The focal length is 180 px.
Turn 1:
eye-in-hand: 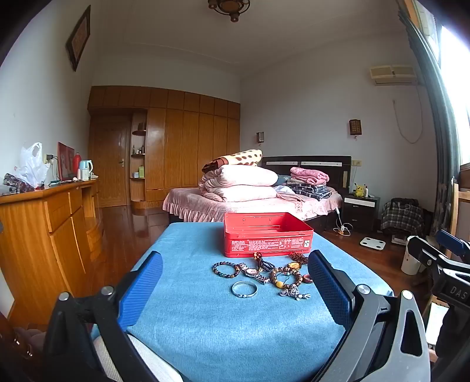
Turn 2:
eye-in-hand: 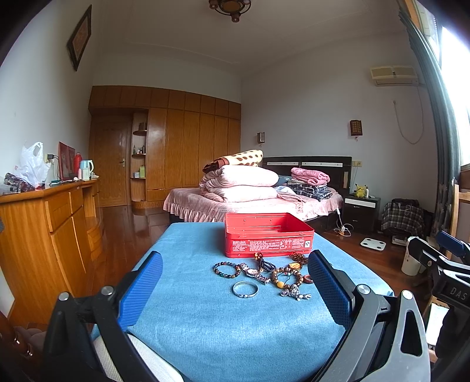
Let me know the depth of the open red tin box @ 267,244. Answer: Somewhere near 0.45 metres.
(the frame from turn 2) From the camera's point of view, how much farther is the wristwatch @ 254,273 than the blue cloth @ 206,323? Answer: 0.14 metres.
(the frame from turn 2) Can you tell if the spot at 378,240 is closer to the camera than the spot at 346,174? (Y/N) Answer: Y
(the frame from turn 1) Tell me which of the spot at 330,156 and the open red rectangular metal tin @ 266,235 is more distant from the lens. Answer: The spot at 330,156, I'd say.
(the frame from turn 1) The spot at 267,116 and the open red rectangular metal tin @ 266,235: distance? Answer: 3.73 metres
